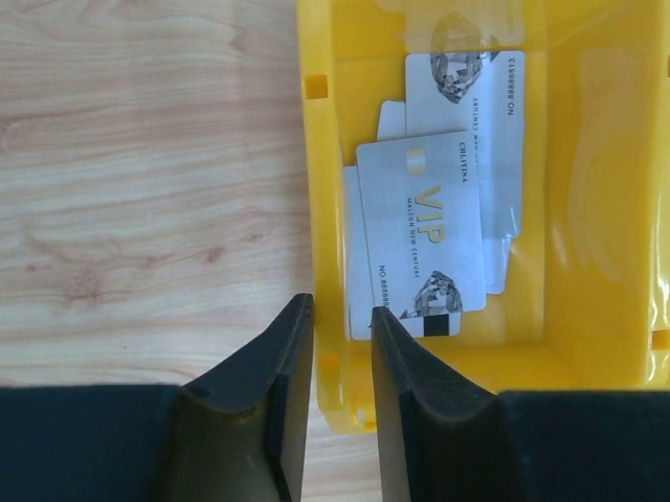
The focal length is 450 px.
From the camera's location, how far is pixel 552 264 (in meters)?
0.209

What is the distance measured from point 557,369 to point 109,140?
0.230 m

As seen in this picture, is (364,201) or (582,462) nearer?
(582,462)

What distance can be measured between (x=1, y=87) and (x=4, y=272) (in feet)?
0.286

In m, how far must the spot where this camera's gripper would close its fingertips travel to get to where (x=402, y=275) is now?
0.071

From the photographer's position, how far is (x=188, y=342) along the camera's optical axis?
22.8cm

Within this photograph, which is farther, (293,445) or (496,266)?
(496,266)

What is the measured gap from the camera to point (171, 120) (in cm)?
21.1

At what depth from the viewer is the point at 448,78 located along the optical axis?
20.0 cm

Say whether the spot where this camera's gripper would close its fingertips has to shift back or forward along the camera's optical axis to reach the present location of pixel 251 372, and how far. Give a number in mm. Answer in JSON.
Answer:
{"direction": "back", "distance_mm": 60}

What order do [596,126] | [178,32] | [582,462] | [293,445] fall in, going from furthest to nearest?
1. [178,32]
2. [596,126]
3. [293,445]
4. [582,462]

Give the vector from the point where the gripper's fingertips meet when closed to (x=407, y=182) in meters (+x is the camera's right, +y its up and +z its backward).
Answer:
(0.029, 0.051, -0.056)

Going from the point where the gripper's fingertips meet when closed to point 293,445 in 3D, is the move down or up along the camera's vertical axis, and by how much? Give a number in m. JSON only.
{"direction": "down", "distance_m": 0.022}

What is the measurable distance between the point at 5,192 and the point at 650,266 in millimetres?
271

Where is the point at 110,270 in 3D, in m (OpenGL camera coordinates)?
(-0.110, -0.009, -0.223)

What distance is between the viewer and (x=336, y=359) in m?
0.146

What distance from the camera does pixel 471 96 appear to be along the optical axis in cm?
20.1

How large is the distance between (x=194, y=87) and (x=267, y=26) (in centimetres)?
4.3

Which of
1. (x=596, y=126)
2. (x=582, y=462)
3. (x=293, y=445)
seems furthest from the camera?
(x=596, y=126)

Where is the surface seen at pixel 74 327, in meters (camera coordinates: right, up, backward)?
(-0.130, -0.038, -0.228)

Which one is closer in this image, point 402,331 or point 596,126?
point 402,331

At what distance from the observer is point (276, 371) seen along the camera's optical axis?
0.089 m

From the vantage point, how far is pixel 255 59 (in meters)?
0.206

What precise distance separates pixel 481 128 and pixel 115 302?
0.194 m

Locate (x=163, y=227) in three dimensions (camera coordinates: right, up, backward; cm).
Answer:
(-8.2, 1.1, -21.9)

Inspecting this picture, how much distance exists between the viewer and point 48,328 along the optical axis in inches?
8.98

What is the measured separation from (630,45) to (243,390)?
159 millimetres
